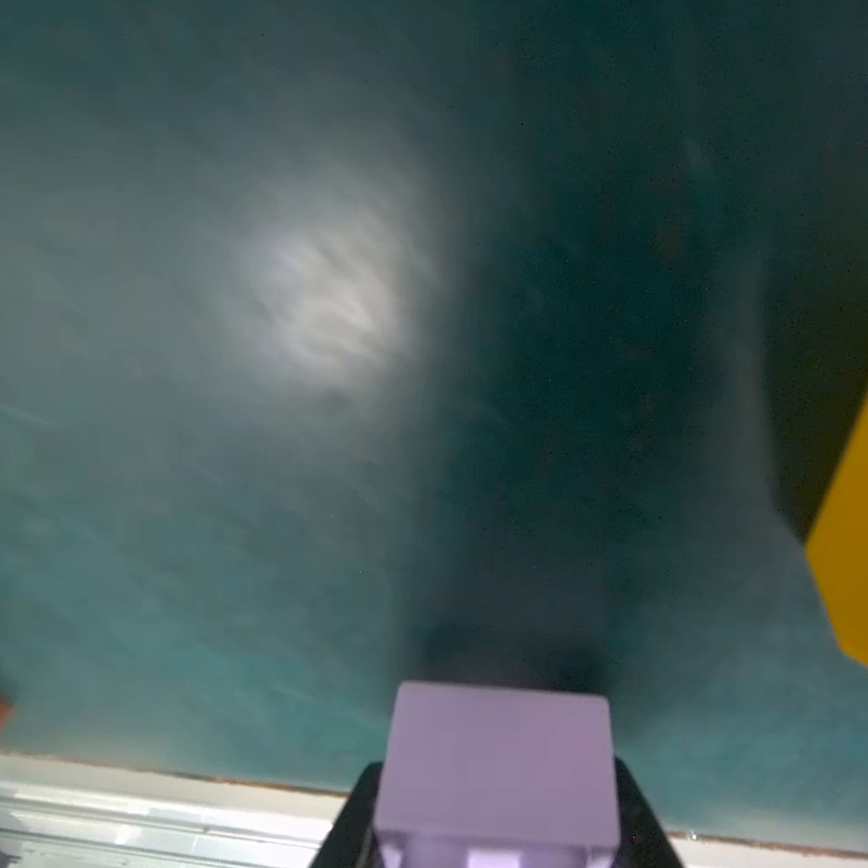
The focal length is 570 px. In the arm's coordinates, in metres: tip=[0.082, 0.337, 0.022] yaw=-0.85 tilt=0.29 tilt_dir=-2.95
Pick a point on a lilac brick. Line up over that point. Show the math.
Lilac brick: at (496, 756)
Where the gripper would land: (480, 800)
Error right in the picture ≈ 0.003 m
Error up in the picture ≈ 0.021 m
Picture right, in the arm's axes = (cos(yaw), sin(yaw)) = (cos(-0.85), sin(-0.85)) = (0.660, -0.751)
Picture up, in the arm's axes = (-sin(yaw), cos(yaw)) = (0.751, 0.660)
Move = error right × picture right + error up × picture up = 0.003 × (0.660, -0.751) + 0.021 × (0.751, 0.660) = (0.018, 0.012) m
Goal = tip + move = (0.082, 0.337) + (0.018, 0.012) = (0.100, 0.349) m
Distance to move = √(0.018² + 0.012²) = 0.022 m
Lined up before the move (within 0.02 m)? 0.022 ≥ 0.02, so no
